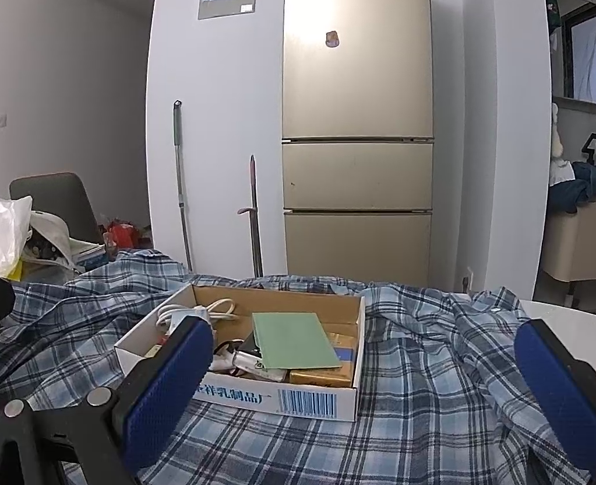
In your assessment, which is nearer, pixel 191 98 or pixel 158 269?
pixel 158 269

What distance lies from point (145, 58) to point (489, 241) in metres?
3.780

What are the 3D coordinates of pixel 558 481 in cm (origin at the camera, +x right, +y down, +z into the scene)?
(15.0, 15.6, 14.0)

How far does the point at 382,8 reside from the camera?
1009 millimetres

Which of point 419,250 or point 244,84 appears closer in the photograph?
point 419,250

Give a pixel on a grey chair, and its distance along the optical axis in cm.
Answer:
(54, 191), 98.9 cm

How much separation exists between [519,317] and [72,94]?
337.7 cm

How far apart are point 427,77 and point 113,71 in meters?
3.159

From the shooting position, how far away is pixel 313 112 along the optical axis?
45.68 inches

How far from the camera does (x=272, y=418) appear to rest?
0.961ft

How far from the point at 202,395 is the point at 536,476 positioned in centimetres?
28.2

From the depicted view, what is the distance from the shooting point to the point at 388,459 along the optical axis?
0.769 ft

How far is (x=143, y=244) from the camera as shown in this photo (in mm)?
3210

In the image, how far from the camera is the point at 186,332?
3.90 inches

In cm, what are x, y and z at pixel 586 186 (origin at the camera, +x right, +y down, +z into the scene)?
(109.6, -20.1, 103.2)

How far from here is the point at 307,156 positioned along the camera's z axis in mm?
1207

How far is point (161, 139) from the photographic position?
6.000 feet

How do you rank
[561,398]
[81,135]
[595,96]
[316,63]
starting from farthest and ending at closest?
[81,135]
[595,96]
[316,63]
[561,398]
